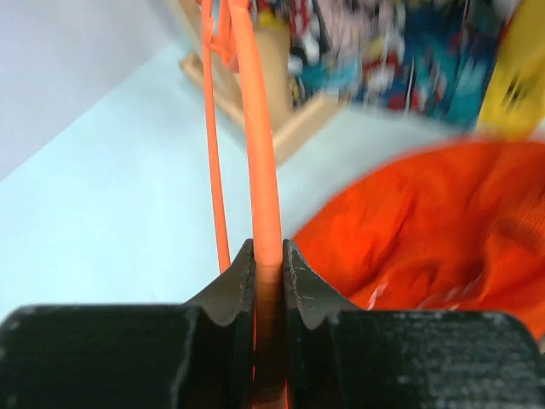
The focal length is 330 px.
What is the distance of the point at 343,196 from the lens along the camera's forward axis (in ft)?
1.321

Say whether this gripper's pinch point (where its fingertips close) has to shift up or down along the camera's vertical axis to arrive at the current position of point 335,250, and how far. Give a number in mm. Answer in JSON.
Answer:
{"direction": "down", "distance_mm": 32}

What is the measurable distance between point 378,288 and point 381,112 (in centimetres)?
26.3

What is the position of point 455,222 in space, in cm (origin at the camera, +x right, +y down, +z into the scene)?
(20.7, 1.8, 38.1)

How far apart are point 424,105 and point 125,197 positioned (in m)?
0.474

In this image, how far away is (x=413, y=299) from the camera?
15.08 inches

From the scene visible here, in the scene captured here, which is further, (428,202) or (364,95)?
(364,95)

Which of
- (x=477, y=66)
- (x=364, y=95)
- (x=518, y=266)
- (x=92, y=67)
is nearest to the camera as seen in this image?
(x=518, y=266)

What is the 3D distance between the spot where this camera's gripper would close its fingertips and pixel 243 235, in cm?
32.5

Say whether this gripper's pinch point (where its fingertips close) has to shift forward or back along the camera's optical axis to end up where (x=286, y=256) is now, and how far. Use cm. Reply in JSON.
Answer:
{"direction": "back", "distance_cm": 3.2}

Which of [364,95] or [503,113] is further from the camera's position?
[364,95]

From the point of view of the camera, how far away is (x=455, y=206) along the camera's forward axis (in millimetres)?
381

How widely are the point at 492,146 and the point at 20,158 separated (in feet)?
2.484

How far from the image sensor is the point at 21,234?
1.848 ft

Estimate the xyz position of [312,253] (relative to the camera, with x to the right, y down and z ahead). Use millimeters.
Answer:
(44, 54, 390)

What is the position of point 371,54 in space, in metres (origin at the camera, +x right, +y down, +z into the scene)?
(0.132, -0.208, 0.452)

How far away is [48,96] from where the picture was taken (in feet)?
1.852

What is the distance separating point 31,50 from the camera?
50.2 centimetres

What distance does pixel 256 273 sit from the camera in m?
0.105

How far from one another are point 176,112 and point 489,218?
1.599 ft

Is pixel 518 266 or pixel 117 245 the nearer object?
pixel 518 266

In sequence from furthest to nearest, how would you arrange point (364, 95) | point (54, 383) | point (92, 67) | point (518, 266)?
point (92, 67)
point (364, 95)
point (518, 266)
point (54, 383)

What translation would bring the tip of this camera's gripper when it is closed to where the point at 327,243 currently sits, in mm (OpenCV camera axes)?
(62, 24, 237)

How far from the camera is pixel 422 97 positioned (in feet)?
1.506

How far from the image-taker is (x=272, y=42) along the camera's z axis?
56.3 centimetres

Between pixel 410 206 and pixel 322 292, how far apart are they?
1.117ft

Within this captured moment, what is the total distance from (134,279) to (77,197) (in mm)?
193
